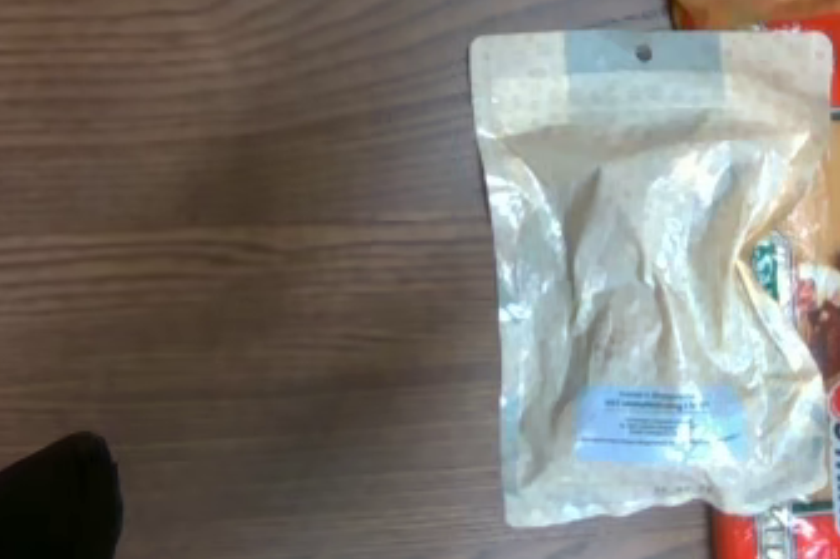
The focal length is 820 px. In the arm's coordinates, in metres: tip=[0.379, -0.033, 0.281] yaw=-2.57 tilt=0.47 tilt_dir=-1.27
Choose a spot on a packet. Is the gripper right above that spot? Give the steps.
Packet: at (650, 131)
Spot straight below the gripper: (451, 259)
Offset right in the image ≈ 0.090 m
Offset up in the image ≈ 0.060 m
Image right, in the arm's axes = (cos(yaw), sin(yaw)) = (cos(-2.57), sin(-2.57)) = (-0.841, -0.541)
Image up, in the arm's axes = (-sin(yaw), cos(yaw)) = (0.541, -0.841)
Move = offset right × image right + offset up × image up = 0.090 × (-0.841, -0.541) + 0.060 × (0.541, -0.841) = (-0.043, -0.099) m
Goal = tip + move = (0.379, -0.033) + (-0.043, -0.099) = (0.336, -0.132) m
Length of the move = √((-0.043)² + (-0.099)²) = 0.108 m
Lined up (within 0.02 m)? 0.108 ≥ 0.02, so no
